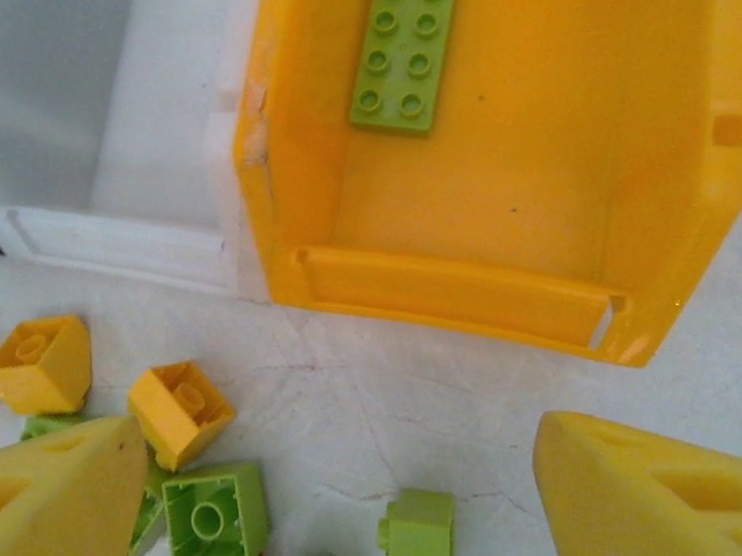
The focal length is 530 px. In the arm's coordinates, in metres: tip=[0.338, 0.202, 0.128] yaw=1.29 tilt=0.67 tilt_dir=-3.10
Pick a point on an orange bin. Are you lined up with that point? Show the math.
Orange bin: pixel (445, 289)
Going straight down, the gripper lands at: (411, 382)
Gap right in the image ≈ 0.016 m
Gap up in the image ≈ 0.032 m
Image right, in the arm's axes = (cos(yaw), sin(yaw)) = (cos(1.29), sin(1.29)) = (0.277, 0.961)
Image up, in the arm's axes = (-sin(yaw), cos(yaw)) = (-0.961, 0.277)
Move = gap right · image right + gap up · image up = 0.016 · (0.277, 0.961) + 0.032 · (-0.961, 0.277) = (-0.026, 0.024) m
Goal = tip + move = (0.338, 0.202) + (-0.026, 0.024) = (0.312, 0.226) m
Length of the move = √((-0.026)² + 0.024²) = 0.035 m
Lined up (within 0.02 m)? 0.035 ≥ 0.02, so no
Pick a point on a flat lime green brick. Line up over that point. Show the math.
Flat lime green brick: pixel (404, 51)
Going straight down, the gripper lands at: (411, 382)
Gap right in the image ≈ 0.004 m
Gap up in the image ≈ 0.125 m
Image right, in the arm's axes = (cos(yaw), sin(yaw)) = (cos(1.29), sin(1.29)) = (0.277, 0.961)
Image up, in the arm's axes = (-sin(yaw), cos(yaw)) = (-0.961, 0.277)
Move = gap right · image right + gap up · image up = 0.004 · (0.277, 0.961) + 0.125 · (-0.961, 0.277) = (-0.119, 0.038) m
Goal = tip + move = (0.338, 0.202) + (-0.119, 0.038) = (0.219, 0.240) m
Length of the move = √((-0.119)² + 0.038²) = 0.125 m
Lined up before the move (within 0.02 m)? 0.125 ≥ 0.02, so no
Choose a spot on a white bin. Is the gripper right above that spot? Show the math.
White bin: pixel (66, 51)
Going straight down, the gripper lands at: (411, 382)
Gap right in the image ≈ -0.134 m
Gap up in the image ≈ 0.137 m
Image right, in the arm's axes = (cos(yaw), sin(yaw)) = (cos(1.29), sin(1.29)) = (0.277, 0.961)
Image up, in the arm's axes = (-sin(yaw), cos(yaw)) = (-0.961, 0.277)
Move = gap right · image right + gap up · image up = -0.134 · (0.277, 0.961) + 0.137 · (-0.961, 0.277) = (-0.169, -0.091) m
Goal = tip + move = (0.338, 0.202) + (-0.169, -0.091) = (0.169, 0.111) m
Length of the move = √((-0.169)² + (-0.091)²) = 0.192 m
Lined up (within 0.02 m)? 0.192 ≥ 0.02, so no
